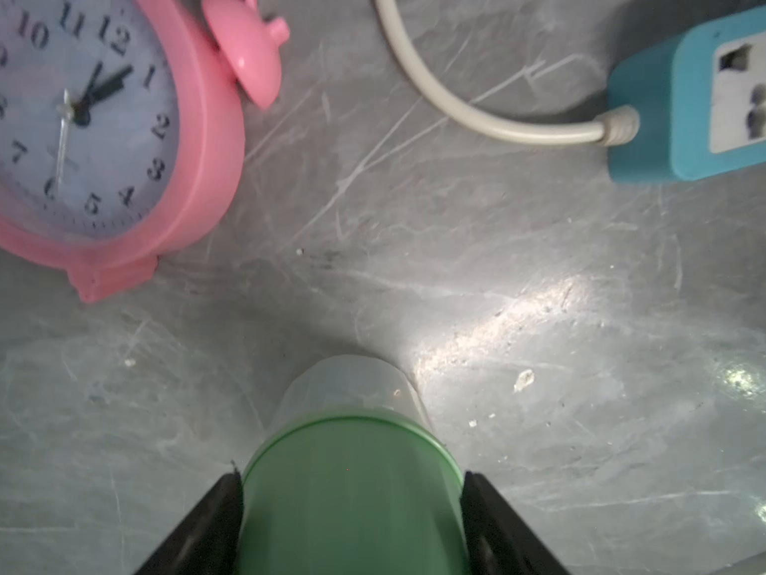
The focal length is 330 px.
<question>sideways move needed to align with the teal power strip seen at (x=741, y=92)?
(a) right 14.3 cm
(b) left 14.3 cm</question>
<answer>(a)</answer>
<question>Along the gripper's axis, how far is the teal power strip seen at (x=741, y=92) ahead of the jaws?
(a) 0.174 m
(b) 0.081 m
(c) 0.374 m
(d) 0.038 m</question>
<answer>(b)</answer>
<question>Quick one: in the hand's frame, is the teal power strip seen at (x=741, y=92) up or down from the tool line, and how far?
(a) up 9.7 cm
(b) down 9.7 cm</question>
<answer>(a)</answer>
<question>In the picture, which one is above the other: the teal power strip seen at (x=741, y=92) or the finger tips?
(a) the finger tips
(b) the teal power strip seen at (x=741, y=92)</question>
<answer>(b)</answer>
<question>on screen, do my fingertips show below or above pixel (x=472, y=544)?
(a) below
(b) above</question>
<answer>(b)</answer>
